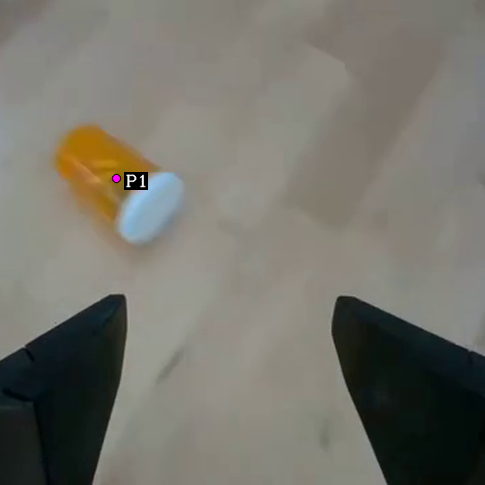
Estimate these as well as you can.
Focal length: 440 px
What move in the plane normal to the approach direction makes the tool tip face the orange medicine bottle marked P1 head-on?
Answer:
Move 2.0 in left and 0.3 in up to align with the orange medicine bottle marked P1.
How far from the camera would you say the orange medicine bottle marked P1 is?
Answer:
Around 9.4 in.
